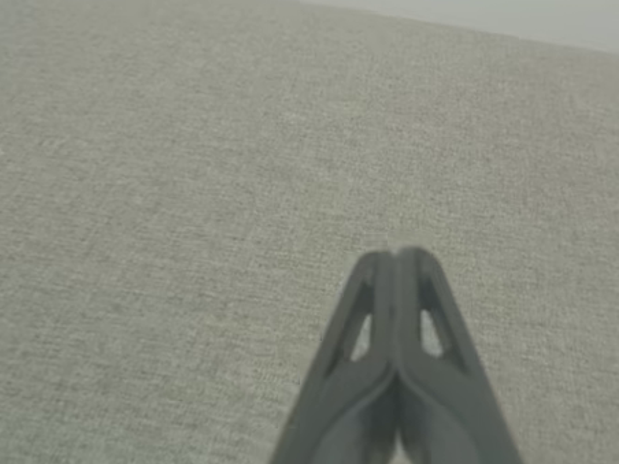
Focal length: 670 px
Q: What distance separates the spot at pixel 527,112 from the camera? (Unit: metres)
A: ~0.354 metres
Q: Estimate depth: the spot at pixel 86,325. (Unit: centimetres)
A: ~23.5 centimetres
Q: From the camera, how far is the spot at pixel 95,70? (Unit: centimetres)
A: ~36.8 centimetres
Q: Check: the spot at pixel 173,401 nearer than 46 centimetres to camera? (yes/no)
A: yes
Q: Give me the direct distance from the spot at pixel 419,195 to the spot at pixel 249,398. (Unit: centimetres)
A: ~12.1 centimetres
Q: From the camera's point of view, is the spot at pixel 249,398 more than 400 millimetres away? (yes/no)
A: no
